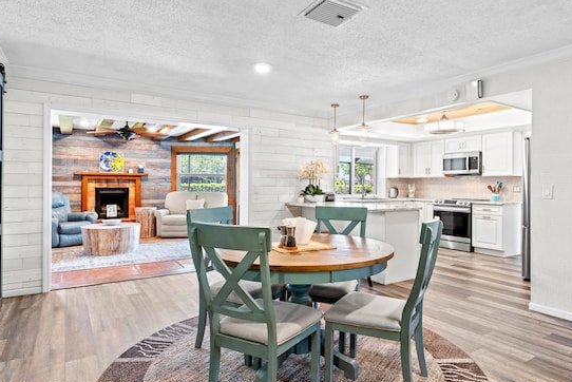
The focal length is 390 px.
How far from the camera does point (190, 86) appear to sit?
4.58 meters

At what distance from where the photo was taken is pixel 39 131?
412 centimetres

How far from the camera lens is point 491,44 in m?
3.06

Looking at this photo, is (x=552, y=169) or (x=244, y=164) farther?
(x=244, y=164)

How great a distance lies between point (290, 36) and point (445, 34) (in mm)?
1192

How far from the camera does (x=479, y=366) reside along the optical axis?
7.63 feet

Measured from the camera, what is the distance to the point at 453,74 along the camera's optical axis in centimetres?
386

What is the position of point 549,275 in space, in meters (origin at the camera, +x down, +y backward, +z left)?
(0.74, -3.26, -2.30)

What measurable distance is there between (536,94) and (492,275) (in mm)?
2355

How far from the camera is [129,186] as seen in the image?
912 centimetres

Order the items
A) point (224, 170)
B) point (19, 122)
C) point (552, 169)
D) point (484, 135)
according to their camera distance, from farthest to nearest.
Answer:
point (224, 170)
point (484, 135)
point (19, 122)
point (552, 169)

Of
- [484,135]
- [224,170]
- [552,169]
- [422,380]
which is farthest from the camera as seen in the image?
[224,170]

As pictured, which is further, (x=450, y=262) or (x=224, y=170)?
(x=224, y=170)

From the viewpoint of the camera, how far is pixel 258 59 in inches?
142

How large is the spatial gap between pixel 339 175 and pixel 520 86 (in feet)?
14.4

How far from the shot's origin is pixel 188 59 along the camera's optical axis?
3651 millimetres

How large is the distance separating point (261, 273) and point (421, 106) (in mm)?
3648

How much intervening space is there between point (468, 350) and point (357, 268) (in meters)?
1.20

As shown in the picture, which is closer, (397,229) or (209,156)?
(397,229)

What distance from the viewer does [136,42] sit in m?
3.25

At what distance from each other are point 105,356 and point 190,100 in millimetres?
3285

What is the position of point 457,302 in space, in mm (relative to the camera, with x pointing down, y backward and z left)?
(1060, -3599, -1635)

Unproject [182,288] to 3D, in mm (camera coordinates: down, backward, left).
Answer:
(1052, -4222, 1115)
